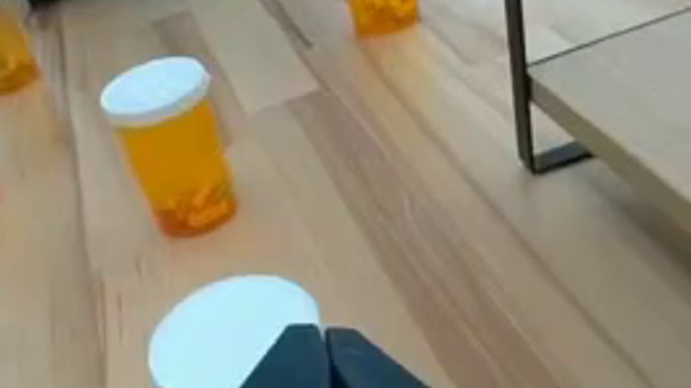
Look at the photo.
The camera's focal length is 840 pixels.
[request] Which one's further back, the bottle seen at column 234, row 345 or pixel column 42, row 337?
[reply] Probably pixel column 42, row 337.
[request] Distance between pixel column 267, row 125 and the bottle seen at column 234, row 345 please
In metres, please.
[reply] I'd say 0.234 meters.
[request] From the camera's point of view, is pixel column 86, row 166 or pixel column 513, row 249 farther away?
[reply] Pixel column 86, row 166 is more distant.
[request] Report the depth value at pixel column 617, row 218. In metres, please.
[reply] Around 0.319 meters.
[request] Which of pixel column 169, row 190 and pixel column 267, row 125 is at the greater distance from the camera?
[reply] It would be pixel column 267, row 125.
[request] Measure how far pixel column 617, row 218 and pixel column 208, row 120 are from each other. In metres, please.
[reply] Around 0.163 meters.
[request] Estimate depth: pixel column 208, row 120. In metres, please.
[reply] The camera is 0.344 meters from pixel column 208, row 120.
